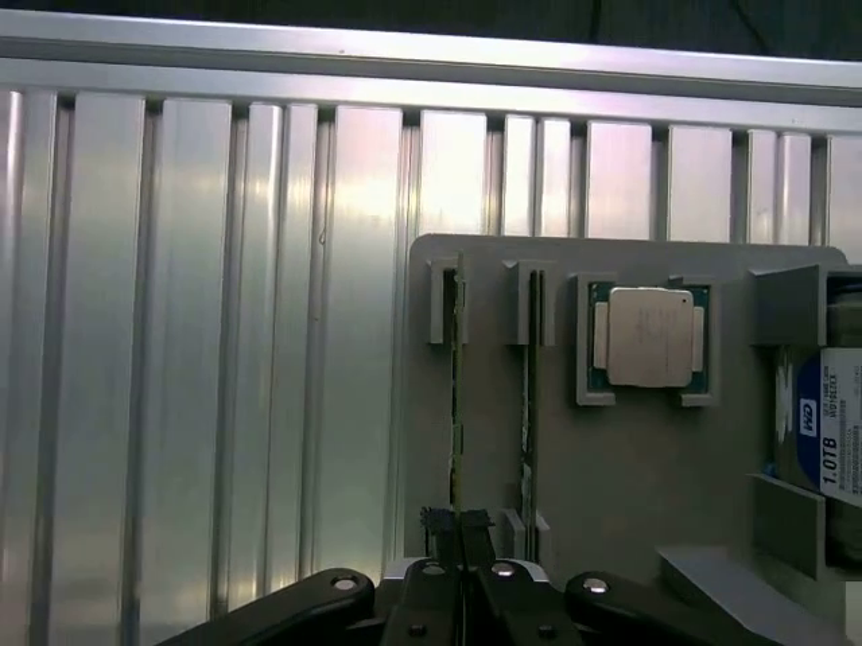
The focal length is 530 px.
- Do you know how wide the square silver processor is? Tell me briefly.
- Somewhere near 0.038 m.
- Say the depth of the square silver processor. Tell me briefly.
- Roughly 0.229 m from the viewpoint.
